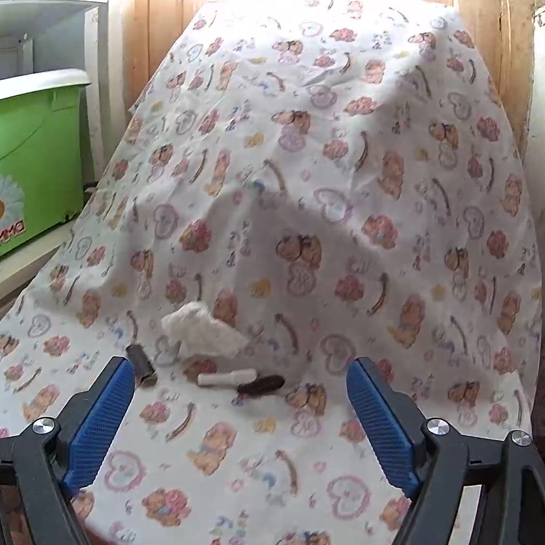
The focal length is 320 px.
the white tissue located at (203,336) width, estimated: 6.1 centimetres
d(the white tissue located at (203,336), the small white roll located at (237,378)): 4.8 centimetres
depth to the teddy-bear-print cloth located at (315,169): 26.0 centimetres
